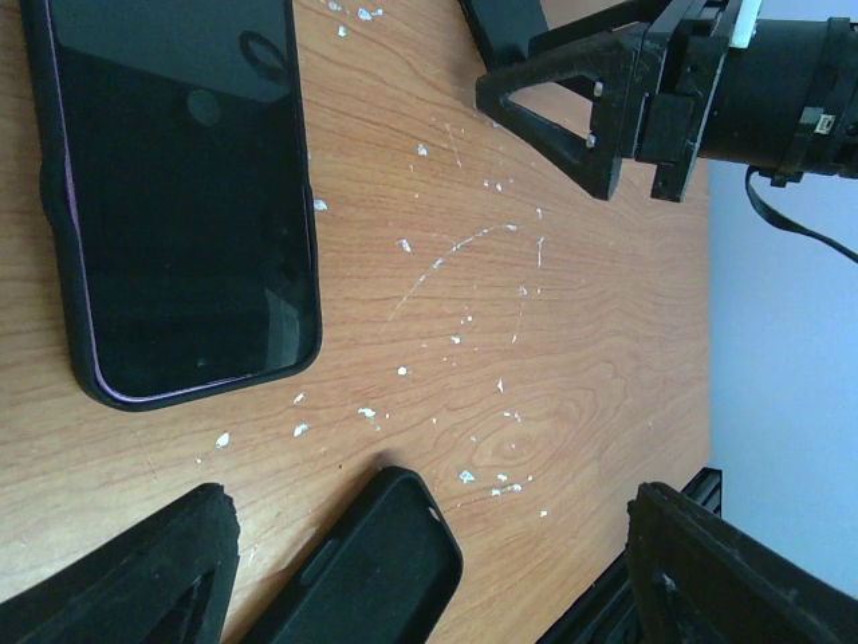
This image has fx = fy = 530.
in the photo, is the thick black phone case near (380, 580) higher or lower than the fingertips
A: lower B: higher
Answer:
A
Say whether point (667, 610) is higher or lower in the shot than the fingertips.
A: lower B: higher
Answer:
A
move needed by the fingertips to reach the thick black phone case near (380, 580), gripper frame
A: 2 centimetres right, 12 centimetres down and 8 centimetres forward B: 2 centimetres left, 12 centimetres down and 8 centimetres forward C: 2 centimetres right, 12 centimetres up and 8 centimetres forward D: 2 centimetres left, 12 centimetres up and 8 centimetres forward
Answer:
B
